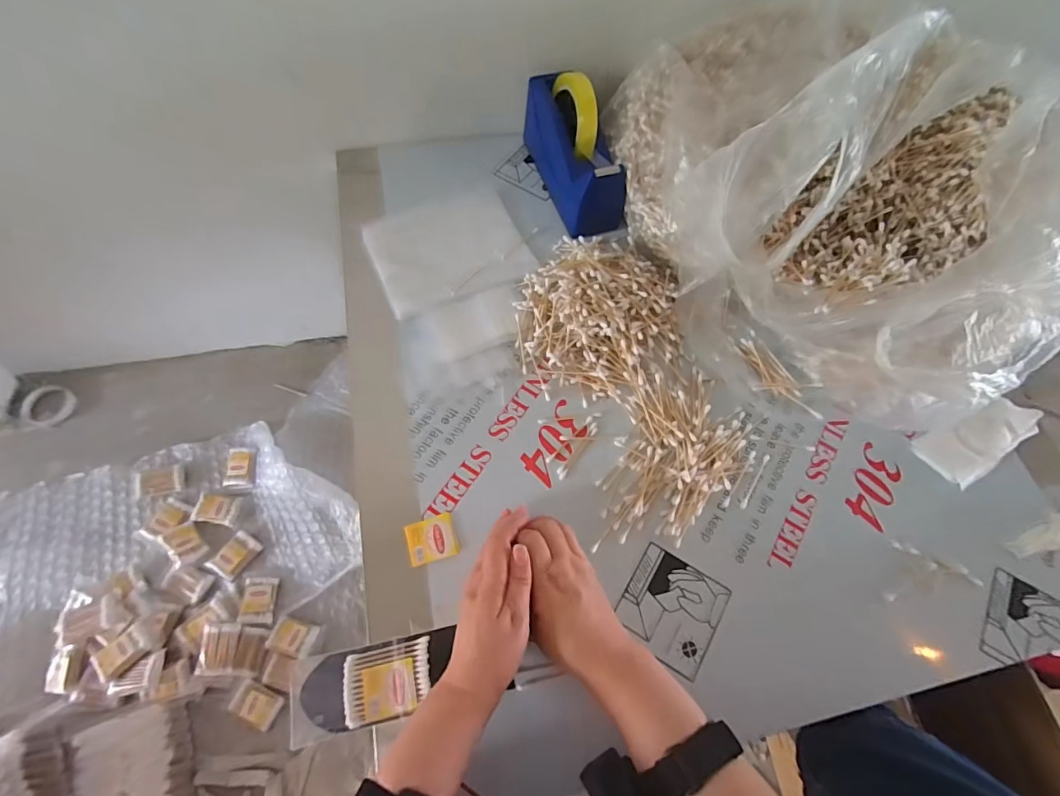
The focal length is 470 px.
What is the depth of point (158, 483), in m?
0.879
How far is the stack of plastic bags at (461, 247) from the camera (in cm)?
61.4
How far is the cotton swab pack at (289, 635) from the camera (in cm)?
80.0
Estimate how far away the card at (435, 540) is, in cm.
46.1
